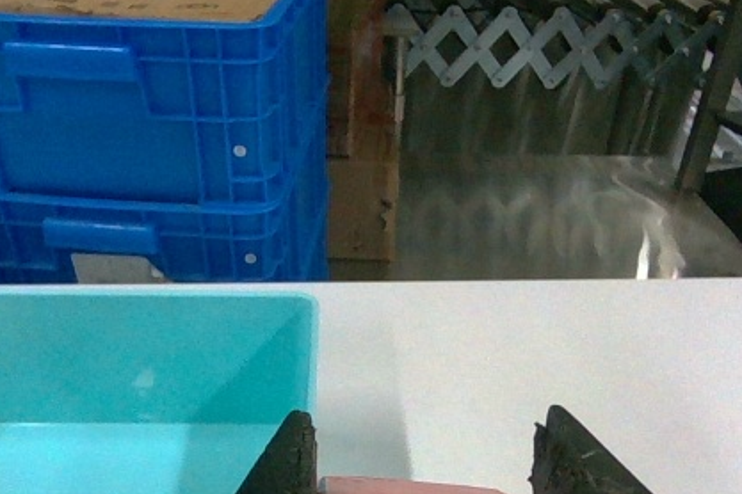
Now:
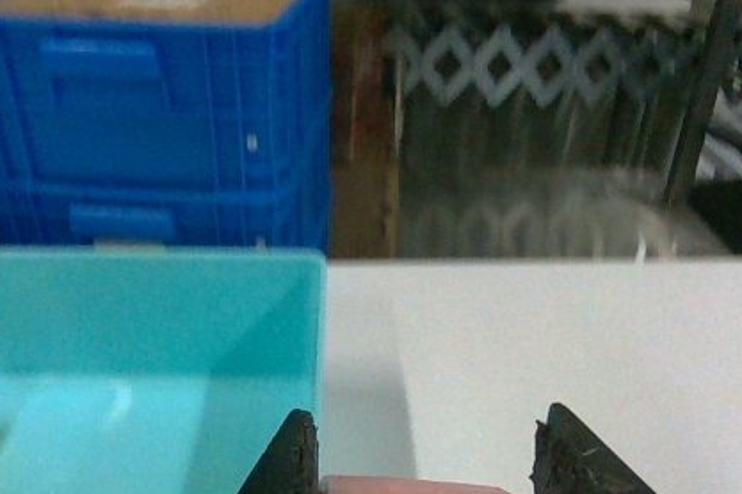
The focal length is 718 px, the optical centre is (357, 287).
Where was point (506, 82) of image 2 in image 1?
[512, 64]
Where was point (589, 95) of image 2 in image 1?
[599, 77]
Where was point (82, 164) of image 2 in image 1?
[56, 171]
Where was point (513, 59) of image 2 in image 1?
[519, 39]
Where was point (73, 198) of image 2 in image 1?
[47, 209]
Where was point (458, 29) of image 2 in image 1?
[462, 7]
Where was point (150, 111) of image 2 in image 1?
[128, 114]
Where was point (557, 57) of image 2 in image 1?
[566, 38]
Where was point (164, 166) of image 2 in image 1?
[145, 173]
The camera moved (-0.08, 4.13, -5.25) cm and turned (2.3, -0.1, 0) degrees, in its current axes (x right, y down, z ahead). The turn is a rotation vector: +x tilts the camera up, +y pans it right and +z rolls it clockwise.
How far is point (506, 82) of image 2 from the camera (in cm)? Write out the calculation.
Match in image 1: (512, 64)
Lens distortion: small
Without the rotation = (512, 64) rotated by (-2.3, 0.1, 0) degrees = (512, 95)
Shift in y = 95 − 82 = 13 px
Pixels from centre = 95 − 287 = -192 px
Depth = (focal length × move down − pixels from centre × move ahead) / shift = (718 × 4.13 − (-192) × (-5.25)) / 13 = (2965.34 − 1008) / 13 = 1957.34 / 13 = 150.6 cm
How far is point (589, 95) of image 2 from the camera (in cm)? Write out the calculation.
Match in image 1: (599, 77)
Lens distortion: small
Without the rotation = (599, 77) rotated by (-2.3, 0.1, 0) degrees = (598, 108)
Shift in y = 108 − 95 = 13 px
Pixels from centre = 108 − 287 = -179 px
Depth = (focal length × move down − pixels from centre × move ahead) / shift = (718 × 4.13 − (-179) × (-5.25)) / 13 = (2965.34 − 939.75) / 13 = 2025.59 / 13 = 155.8 cm
